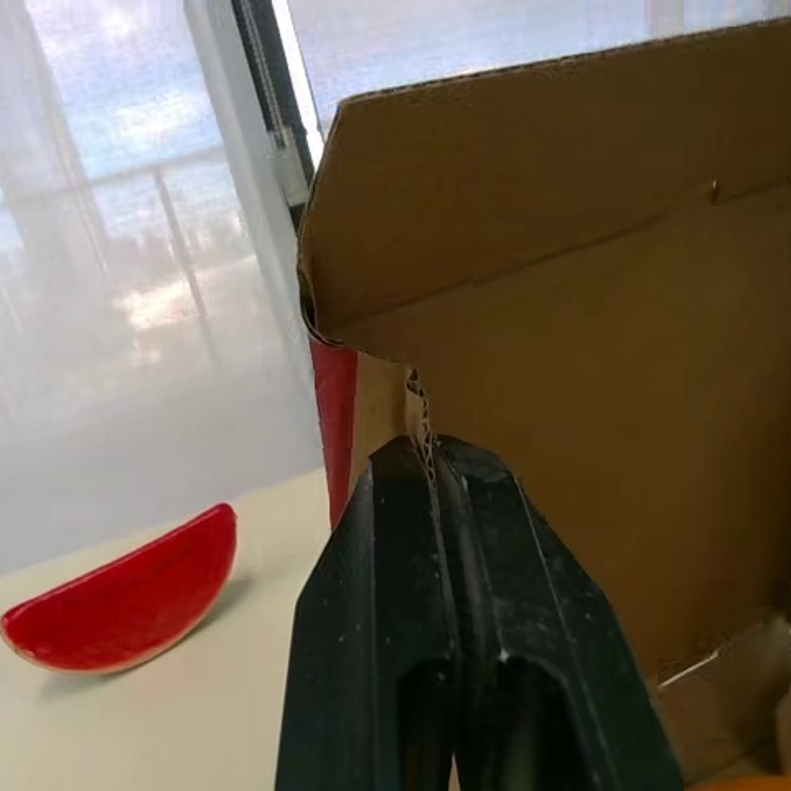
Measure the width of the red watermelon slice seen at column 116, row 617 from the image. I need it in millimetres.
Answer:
62 millimetres.
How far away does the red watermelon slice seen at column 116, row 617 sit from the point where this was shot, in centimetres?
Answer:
38.7 centimetres.
